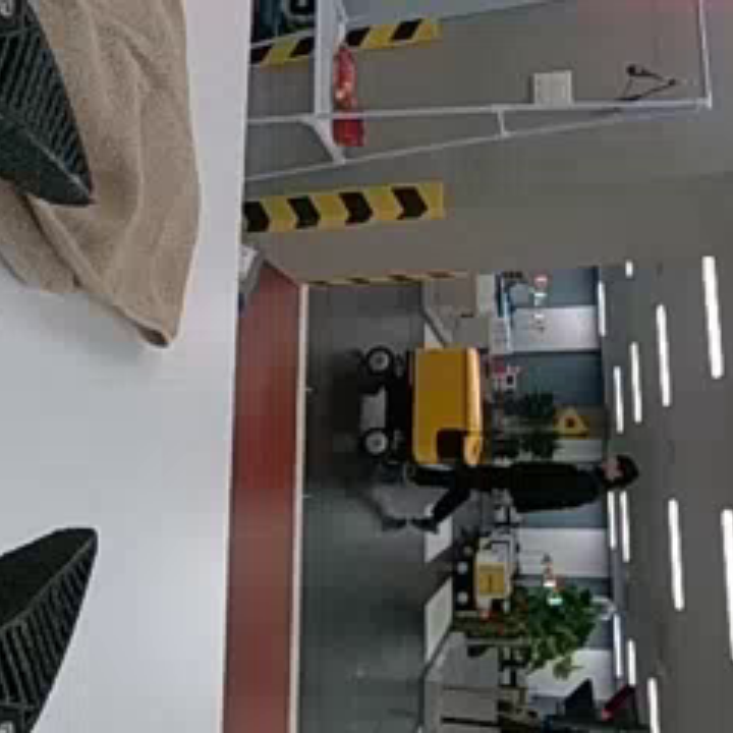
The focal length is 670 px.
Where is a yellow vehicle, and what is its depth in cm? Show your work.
Pixel: (423, 401)
Edge pixels: (423, 349), (423, 462)
Apparent span = 462 − 349 = 113 px
True span ≈ 71.7 cm
Depth = focal length × true span / apparent span = 670 × 71.7 / 113 = 425.1 cm
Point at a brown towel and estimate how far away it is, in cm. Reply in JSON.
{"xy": [114, 248], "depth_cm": 38.5}
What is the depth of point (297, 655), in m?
3.075
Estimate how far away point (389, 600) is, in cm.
492.8
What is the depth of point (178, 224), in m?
0.473
